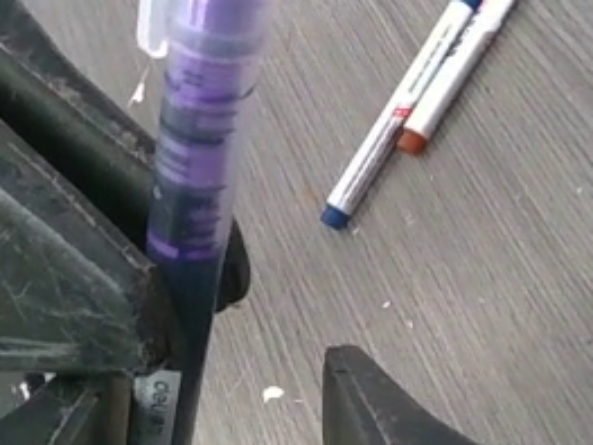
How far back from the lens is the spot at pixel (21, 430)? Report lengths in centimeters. Estimated at 9.9 cm.
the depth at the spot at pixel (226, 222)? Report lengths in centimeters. It's 10.4 cm away.
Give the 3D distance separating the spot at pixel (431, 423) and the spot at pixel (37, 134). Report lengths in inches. The distance is about 2.6 in.
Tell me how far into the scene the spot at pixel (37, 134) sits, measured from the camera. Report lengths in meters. Somewhere near 0.123 m.
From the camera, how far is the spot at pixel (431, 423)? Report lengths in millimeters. It's 105 mm away.
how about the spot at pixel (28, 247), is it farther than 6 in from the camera No
